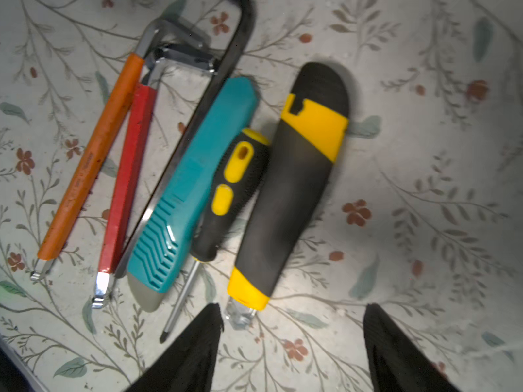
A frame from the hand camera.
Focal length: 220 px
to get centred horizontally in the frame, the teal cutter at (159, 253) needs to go right.
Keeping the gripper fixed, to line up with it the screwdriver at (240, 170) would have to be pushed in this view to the right.
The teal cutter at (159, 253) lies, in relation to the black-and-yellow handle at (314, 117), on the left side of it in the image.
